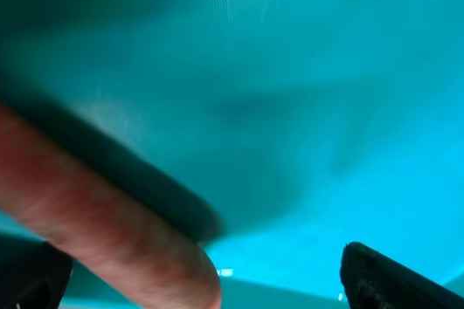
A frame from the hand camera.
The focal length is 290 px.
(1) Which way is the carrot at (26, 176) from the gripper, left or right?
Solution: left
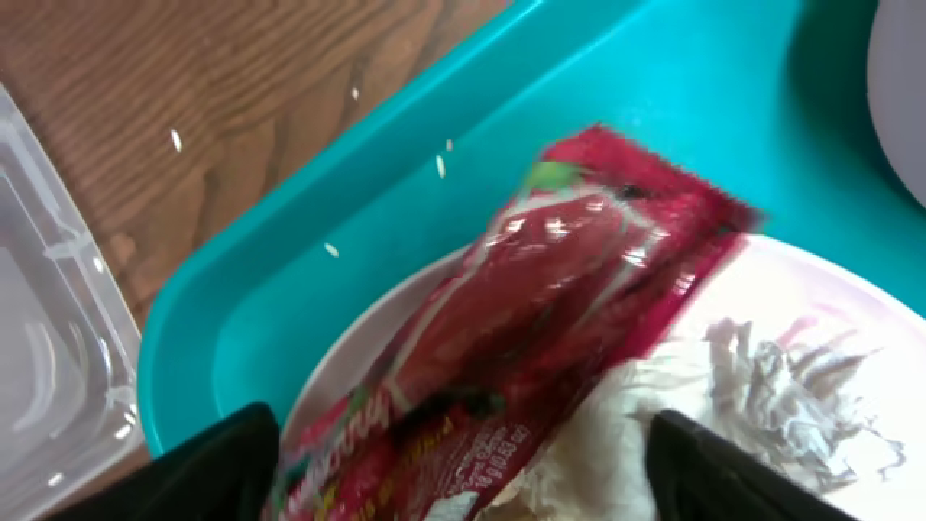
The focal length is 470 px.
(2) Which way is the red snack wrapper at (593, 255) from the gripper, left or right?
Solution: right
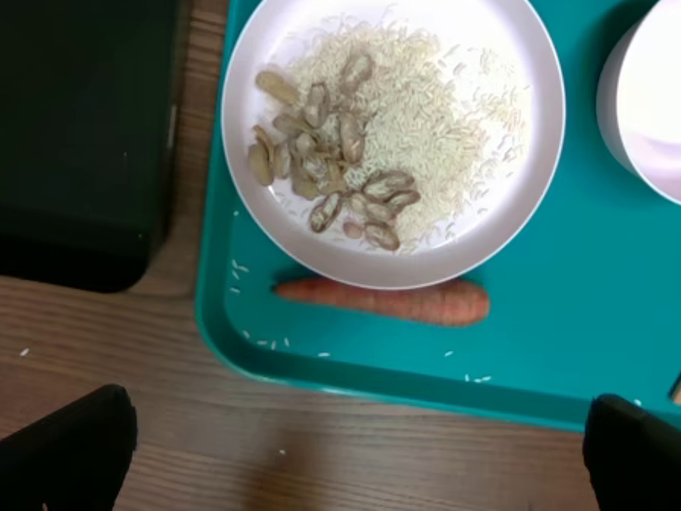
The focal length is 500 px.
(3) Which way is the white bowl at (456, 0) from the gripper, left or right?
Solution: right
